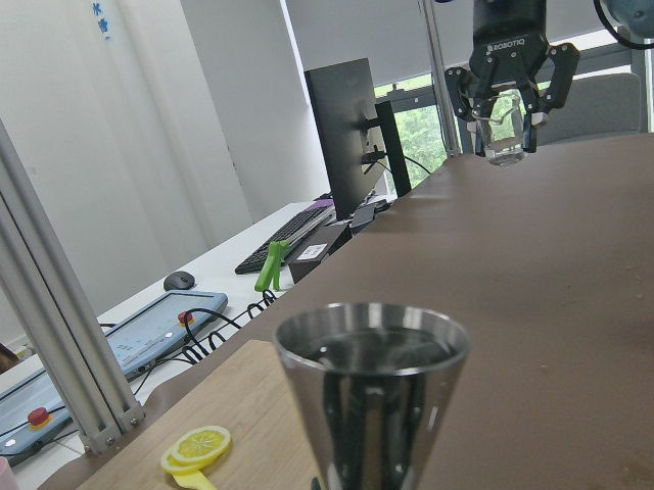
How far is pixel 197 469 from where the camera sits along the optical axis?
43.8 centimetres

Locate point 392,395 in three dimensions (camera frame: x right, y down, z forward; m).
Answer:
(0.013, 0.029, 0.094)

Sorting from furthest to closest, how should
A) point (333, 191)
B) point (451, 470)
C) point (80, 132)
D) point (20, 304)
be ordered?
point (80, 132), point (333, 191), point (20, 304), point (451, 470)

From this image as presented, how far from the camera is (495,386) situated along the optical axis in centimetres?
47.7

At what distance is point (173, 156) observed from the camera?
258.4 centimetres

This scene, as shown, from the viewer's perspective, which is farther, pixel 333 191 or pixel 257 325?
pixel 333 191

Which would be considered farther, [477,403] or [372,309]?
[477,403]

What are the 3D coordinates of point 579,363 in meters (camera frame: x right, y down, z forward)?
(0.252, 0.116, 0.474)

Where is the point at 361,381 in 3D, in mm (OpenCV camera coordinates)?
(7, 26, 93)

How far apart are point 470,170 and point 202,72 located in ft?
5.044

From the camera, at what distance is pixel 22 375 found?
1001mm

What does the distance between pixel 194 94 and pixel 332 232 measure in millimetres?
1511

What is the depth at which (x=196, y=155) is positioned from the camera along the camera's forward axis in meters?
2.503

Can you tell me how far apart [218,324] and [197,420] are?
1.650 feet

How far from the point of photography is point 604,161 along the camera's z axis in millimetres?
1040

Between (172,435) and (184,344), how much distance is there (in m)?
0.473

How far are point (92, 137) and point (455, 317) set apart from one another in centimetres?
246.2

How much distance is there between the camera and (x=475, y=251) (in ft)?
2.567

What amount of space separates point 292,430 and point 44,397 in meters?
0.618

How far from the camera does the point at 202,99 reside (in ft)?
7.670

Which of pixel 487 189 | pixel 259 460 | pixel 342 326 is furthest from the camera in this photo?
pixel 487 189

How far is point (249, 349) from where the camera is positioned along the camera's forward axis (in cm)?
63.6
